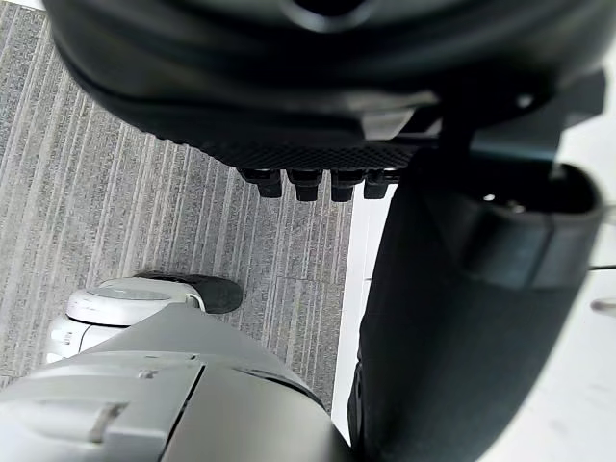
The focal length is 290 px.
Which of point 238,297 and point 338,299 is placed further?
point 338,299

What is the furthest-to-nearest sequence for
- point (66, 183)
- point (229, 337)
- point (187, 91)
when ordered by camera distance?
point (66, 183) > point (229, 337) > point (187, 91)

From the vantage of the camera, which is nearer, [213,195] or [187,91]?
[187,91]

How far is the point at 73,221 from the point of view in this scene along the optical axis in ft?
1.633

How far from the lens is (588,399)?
0.633ft

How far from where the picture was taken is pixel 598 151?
0.673 feet

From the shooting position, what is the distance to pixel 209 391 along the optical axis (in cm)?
6.8

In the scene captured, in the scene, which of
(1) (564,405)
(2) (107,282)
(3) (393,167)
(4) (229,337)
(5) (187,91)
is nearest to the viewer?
(5) (187,91)

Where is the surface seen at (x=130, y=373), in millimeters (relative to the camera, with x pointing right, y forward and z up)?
(-51, 77, -34)

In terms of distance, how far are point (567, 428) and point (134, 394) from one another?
276 mm

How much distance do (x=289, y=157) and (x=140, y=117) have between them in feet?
0.103

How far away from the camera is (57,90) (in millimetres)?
505

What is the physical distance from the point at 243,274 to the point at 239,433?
0.530 metres

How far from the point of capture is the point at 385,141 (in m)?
0.057

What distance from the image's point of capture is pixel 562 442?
20.3 centimetres

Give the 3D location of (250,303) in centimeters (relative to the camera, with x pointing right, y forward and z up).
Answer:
(-14.1, 57.0, -11.6)

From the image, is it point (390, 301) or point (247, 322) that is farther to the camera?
point (247, 322)

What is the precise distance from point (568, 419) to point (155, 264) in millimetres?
591

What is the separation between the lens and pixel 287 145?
2.43 inches

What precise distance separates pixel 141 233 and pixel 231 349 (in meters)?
0.522

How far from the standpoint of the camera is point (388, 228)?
54mm

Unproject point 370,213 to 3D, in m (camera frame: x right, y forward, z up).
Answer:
(0.097, 0.567, 0.064)

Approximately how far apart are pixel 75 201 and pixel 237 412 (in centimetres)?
61.3
